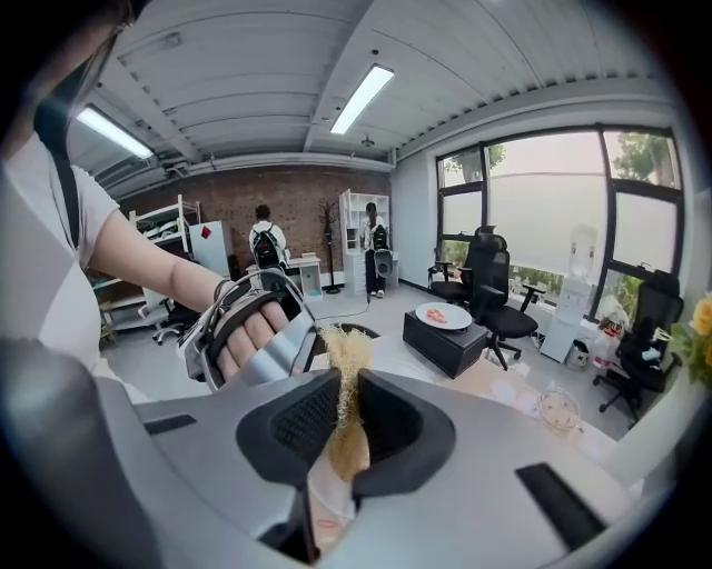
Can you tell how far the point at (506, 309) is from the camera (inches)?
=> approx. 49.2 in
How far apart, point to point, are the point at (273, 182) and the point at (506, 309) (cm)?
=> approx. 381.8 cm
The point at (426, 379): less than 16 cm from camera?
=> no
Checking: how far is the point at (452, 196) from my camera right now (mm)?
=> approx. 2514 mm
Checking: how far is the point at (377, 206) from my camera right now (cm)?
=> approx. 331.6 cm
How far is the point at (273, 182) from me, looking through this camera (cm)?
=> approx. 258.9 cm
